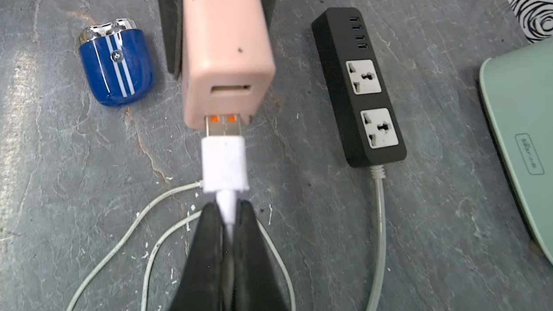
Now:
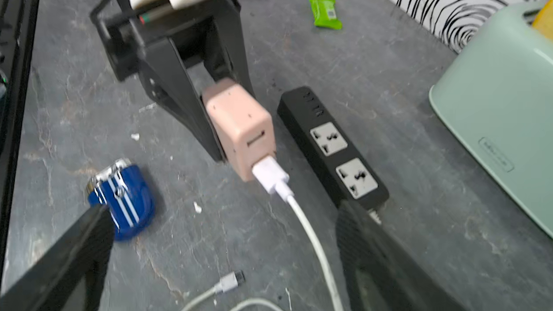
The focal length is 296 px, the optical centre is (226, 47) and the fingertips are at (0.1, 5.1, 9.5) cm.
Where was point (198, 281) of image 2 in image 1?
[184, 171]
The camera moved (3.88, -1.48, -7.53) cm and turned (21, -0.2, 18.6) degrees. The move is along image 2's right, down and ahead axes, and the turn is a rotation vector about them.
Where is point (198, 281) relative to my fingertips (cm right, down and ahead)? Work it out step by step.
In image 1: (184, 171)
Lens distortion: small, but non-square pixels can throw off triangulation
Depth ~ 28.2 cm
Right of the camera ~ -2.6 cm
Down from the camera ~ 20.8 cm
From the fingertips = (right, down, depth) - fingertips = (-2.6, 20.8, 28.2) - (0.1, 5.1, 9.5) = (-2.7, 15.7, 18.7) cm
If I closed now, would that point be between the fingertips? no
